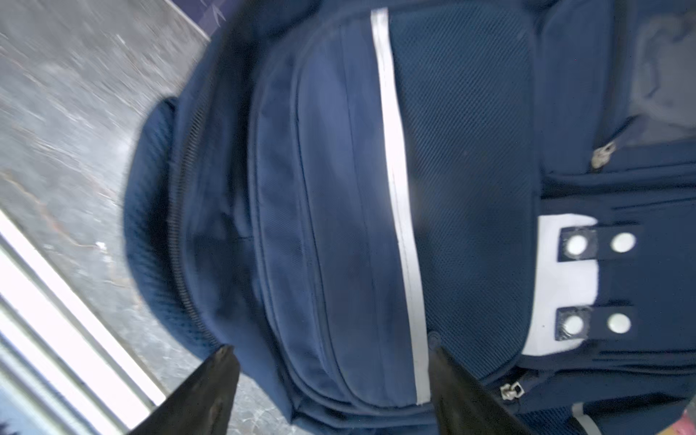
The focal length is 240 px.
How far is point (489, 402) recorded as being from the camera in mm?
64

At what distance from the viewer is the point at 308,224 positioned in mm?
144

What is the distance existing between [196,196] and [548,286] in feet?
0.819

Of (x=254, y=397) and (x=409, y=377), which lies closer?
(x=409, y=377)

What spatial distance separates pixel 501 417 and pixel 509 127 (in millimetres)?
152

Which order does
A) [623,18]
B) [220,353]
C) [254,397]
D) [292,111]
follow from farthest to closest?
[254,397]
[623,18]
[292,111]
[220,353]

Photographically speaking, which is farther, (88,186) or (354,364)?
(88,186)

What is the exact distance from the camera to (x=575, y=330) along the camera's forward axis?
0.619 feet

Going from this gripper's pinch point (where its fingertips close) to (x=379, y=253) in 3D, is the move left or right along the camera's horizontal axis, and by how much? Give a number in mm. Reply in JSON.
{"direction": "right", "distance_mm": 28}

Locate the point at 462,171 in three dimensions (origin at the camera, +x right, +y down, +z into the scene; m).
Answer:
(0.082, -0.027, 0.154)

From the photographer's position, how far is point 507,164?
0.515ft

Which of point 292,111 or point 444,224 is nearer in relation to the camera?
point 292,111

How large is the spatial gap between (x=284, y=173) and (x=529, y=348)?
223 millimetres

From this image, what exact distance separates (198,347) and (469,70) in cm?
22.2

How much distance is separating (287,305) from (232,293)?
0.033 meters

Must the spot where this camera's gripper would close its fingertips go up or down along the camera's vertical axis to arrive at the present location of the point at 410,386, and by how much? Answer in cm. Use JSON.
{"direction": "down", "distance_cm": 5.0}

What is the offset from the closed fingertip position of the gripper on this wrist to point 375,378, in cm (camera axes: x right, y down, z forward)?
(2.7, 4.5, 6.0)

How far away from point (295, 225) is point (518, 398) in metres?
0.223

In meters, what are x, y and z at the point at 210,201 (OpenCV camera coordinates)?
(-0.069, -0.008, 0.136)

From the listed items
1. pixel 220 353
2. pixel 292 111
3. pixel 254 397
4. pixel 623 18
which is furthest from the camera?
pixel 254 397

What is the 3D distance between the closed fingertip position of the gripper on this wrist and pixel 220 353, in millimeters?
40

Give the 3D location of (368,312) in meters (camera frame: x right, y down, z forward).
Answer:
(0.021, 0.055, 0.149)

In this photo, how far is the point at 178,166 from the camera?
0.126 m

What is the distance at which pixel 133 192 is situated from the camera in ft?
0.431

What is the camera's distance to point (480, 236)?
16.3cm

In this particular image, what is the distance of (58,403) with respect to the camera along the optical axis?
0.660 feet

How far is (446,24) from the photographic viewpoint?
14.0cm
